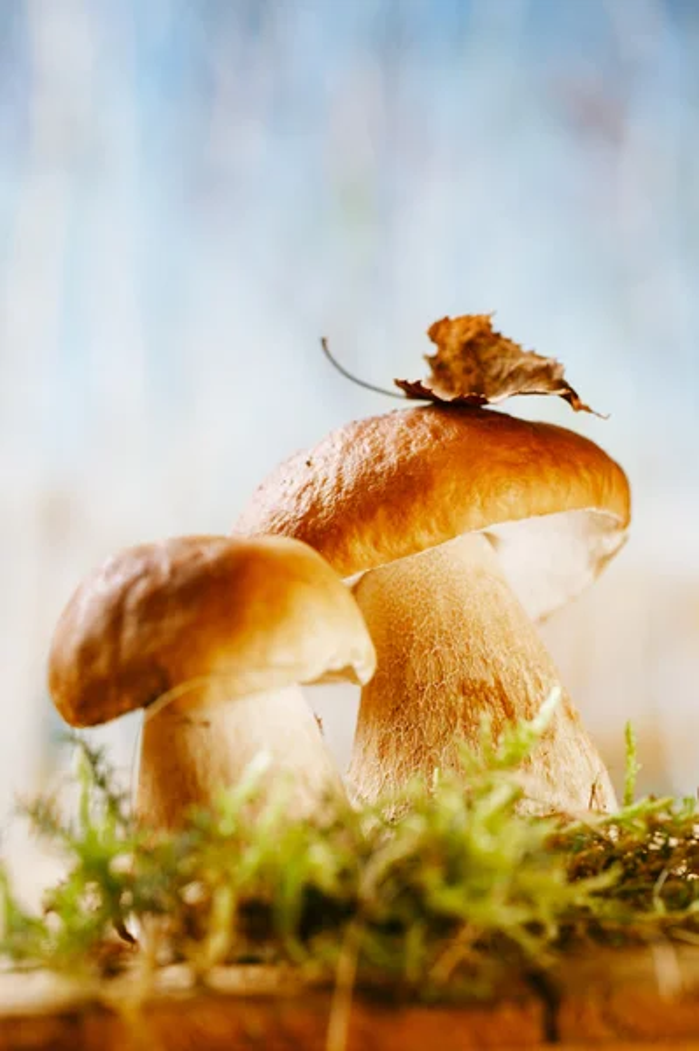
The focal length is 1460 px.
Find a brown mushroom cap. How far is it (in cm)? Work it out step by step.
Position in the image: (454, 496)
Edges: (261, 486), (629, 510)
Span in the image = sqrt((629 - 261)**2 + (510 - 486)**2) = 369 px
True span ~ 8.5 cm
Distance from the camera = focal length * true span / span in the image = 1460 * 8.5 / 369 = 33.6 cm
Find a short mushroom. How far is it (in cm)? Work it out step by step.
Position in the image: (456, 580)
Edges: (410, 409), (536, 808)
Span in the image = sqrt((536 - 410)**2 + (808 - 409)**2) = 418 px
True span ~ 9.9 cm
Distance from the camera = focal length * true span / span in the image = 1460 * 9.9 / 418 = 34.6 cm
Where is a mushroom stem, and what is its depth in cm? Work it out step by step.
Position in the image: (461, 680)
Edges: (381, 568), (566, 810)
Span in the image = sqrt((566 - 381)**2 + (810 - 568)**2) = 305 px
True span ~ 7.4 cm
Distance from the camera = focal length * true span / span in the image = 1460 * 7.4 / 305 = 35.4 cm
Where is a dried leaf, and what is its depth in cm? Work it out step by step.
Position in the image: (486, 366)
Edges: (426, 358), (593, 410)
Span in the image = sqrt((593 - 426)**2 + (410 - 358)**2) = 175 px
True span ~ 4.3 cm
Distance from the camera = focal length * true span / span in the image = 1460 * 4.3 / 175 = 35.9 cm
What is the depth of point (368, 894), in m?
0.241
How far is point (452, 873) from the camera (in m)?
0.243
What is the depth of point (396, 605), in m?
0.360
